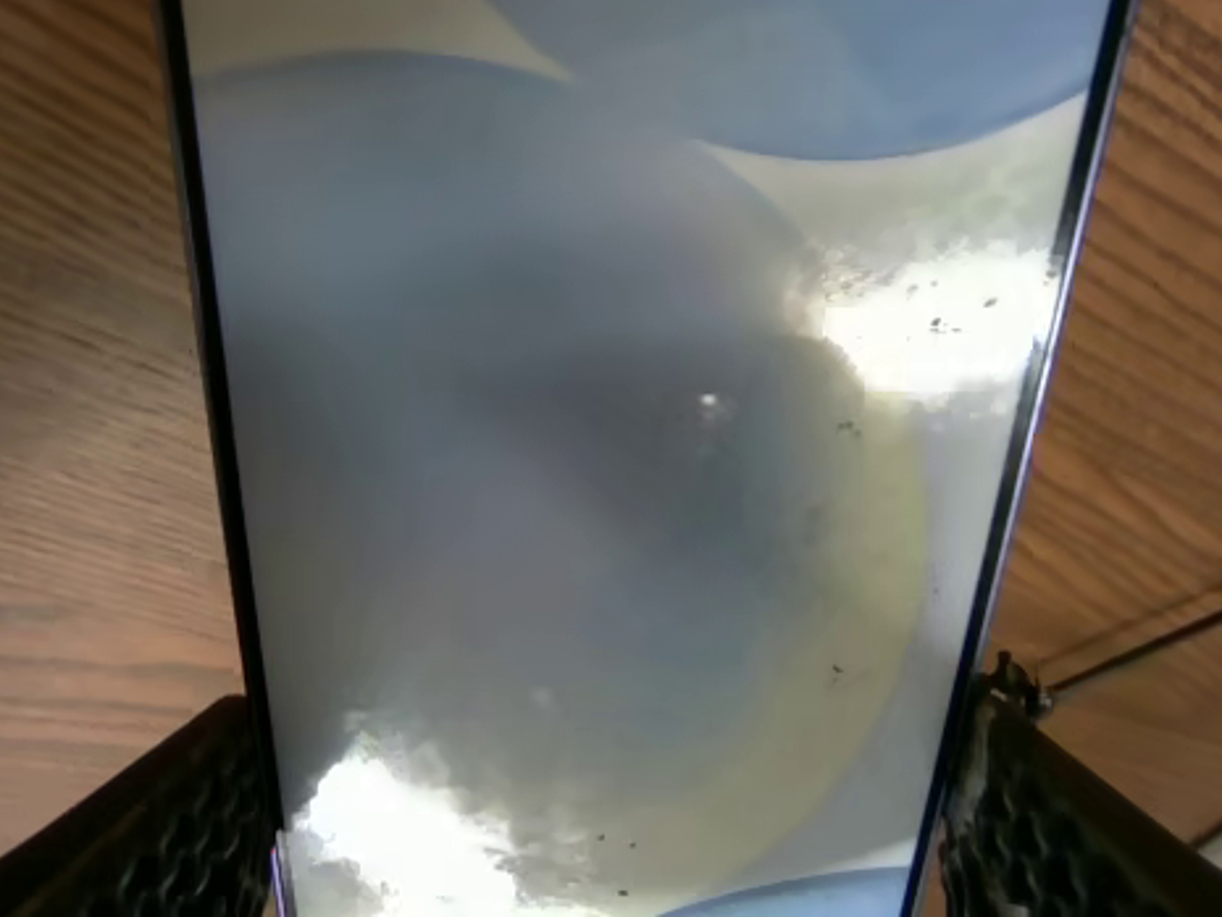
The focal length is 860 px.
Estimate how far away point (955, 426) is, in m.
0.08
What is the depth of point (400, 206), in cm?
7.2
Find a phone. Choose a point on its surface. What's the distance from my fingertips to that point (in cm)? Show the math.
Where the fingertips would meet: at (564, 748), depth ≈ 9.5 cm
Phone: at (637, 222), depth ≈ 7.3 cm
Forward = object depth - fingertip depth = 7.3 - 9.5 = -2.2 cm
Right of the fingertips ≈ 0.6 cm
Down from the fingertips ≈ -5.3 cm
Total distance = √(forward² + right² + down²) = √((-2.2)² + 0.6² + (-5.3)²) = 5.8 cm
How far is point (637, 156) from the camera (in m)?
0.07
